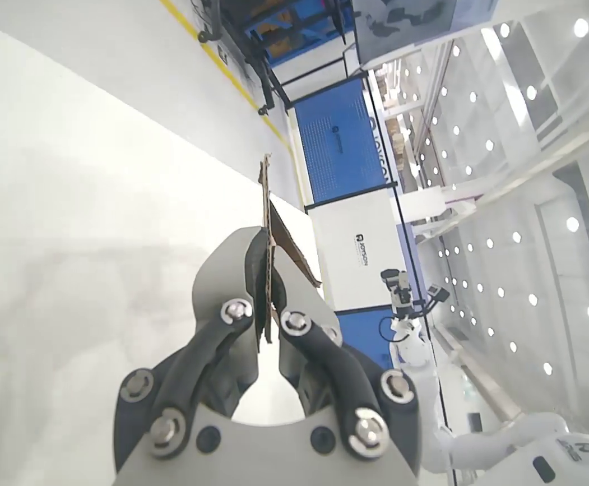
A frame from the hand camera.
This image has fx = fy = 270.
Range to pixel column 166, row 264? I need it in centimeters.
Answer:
29.5 centimeters
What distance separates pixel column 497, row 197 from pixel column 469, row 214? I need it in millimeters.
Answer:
700 millimeters
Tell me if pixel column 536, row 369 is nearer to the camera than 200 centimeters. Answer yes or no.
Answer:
no
